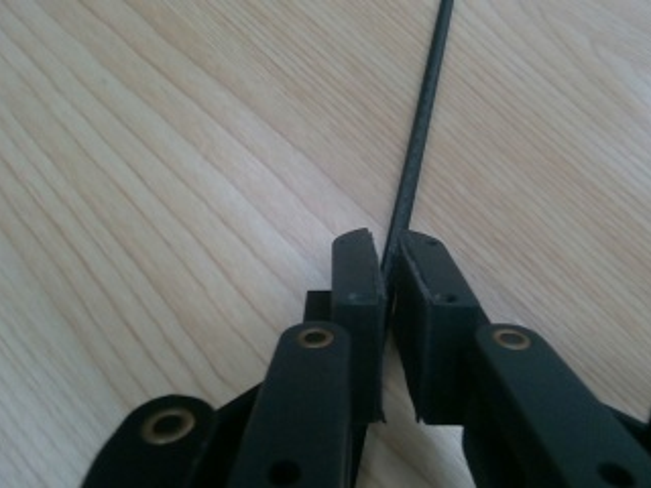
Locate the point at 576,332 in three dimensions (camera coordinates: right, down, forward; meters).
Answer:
(0.063, 0.022, 0.107)

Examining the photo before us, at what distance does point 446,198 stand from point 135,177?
88 mm

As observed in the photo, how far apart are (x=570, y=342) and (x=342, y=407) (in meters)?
0.078

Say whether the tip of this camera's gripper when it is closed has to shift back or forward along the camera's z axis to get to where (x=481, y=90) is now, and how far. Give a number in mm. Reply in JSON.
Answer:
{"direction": "forward", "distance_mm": 26}

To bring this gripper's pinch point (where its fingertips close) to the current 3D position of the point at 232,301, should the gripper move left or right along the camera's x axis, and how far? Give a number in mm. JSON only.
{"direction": "left", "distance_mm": 37}

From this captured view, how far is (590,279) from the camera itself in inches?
4.42

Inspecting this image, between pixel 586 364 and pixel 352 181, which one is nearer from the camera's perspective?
pixel 586 364

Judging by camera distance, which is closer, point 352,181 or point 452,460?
point 452,460

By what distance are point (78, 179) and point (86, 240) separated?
0.066 feet

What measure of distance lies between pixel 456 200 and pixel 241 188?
0.199ft

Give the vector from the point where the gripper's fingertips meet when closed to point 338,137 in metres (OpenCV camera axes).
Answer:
(-0.010, -0.038, 0.020)

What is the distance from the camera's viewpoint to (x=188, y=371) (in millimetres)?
107

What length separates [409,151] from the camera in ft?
0.423

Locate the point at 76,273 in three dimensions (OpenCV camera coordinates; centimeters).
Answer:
(-6.5, 0.8, 11.7)

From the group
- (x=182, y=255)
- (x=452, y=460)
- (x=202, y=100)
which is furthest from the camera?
(x=202, y=100)

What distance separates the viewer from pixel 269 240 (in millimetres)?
119

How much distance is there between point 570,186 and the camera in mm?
124

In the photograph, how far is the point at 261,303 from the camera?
0.369 feet

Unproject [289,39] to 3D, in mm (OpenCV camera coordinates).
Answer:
(-12, -68, 148)

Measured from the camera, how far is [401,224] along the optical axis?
12.0 centimetres

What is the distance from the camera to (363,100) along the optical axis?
137 millimetres

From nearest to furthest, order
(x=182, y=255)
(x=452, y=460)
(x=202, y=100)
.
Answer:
(x=452, y=460) → (x=182, y=255) → (x=202, y=100)

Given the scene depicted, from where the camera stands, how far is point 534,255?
115 millimetres

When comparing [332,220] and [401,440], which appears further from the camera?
[332,220]

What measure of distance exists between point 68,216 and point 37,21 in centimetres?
8.0

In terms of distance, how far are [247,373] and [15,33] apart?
0.140 m

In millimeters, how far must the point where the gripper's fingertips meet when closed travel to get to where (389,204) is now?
21
